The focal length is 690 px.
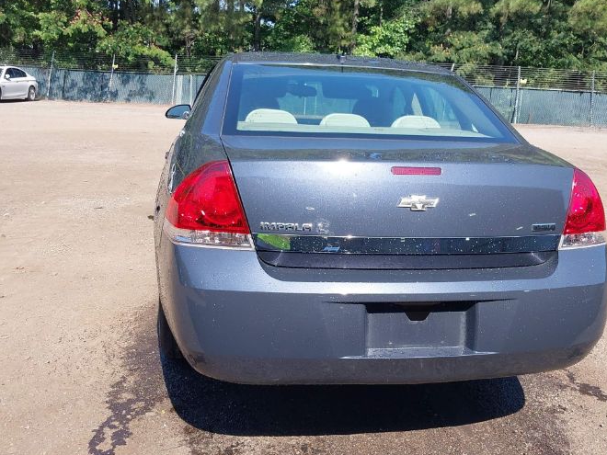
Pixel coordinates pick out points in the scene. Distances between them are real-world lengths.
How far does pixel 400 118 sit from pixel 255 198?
1277mm

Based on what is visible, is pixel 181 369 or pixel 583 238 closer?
pixel 583 238

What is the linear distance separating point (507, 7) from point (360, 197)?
38239 millimetres

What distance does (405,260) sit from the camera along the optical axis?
101 inches

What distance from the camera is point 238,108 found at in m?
3.27

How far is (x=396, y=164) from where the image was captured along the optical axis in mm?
2573

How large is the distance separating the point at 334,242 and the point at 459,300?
0.51m

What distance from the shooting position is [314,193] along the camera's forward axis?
2.51 m

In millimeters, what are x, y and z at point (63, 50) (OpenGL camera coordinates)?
(-12616, 9355, -37016)

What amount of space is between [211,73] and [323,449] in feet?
8.20

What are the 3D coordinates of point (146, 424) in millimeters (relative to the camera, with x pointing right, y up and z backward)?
(-684, -860, -3037)

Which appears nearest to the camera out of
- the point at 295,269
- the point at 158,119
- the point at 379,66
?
the point at 295,269

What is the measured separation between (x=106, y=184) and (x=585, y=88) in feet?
93.9

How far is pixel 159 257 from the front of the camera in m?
3.05

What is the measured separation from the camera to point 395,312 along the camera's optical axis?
2553 millimetres

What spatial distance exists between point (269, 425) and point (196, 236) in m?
1.01

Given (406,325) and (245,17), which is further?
(245,17)

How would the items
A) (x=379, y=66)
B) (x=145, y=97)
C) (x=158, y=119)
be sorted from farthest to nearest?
(x=145, y=97) > (x=158, y=119) > (x=379, y=66)

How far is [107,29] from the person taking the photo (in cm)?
3707

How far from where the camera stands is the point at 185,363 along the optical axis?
141 inches

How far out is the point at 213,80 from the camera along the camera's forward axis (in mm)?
3900

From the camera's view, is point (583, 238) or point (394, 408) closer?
point (583, 238)

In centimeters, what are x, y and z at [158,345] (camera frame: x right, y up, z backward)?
(-81, -66, -392)
